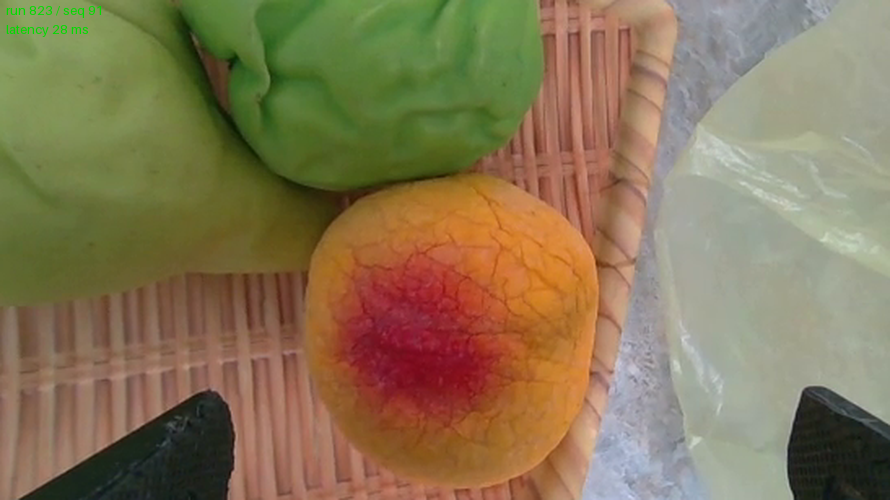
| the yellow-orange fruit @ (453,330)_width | 5.5 centimeters |
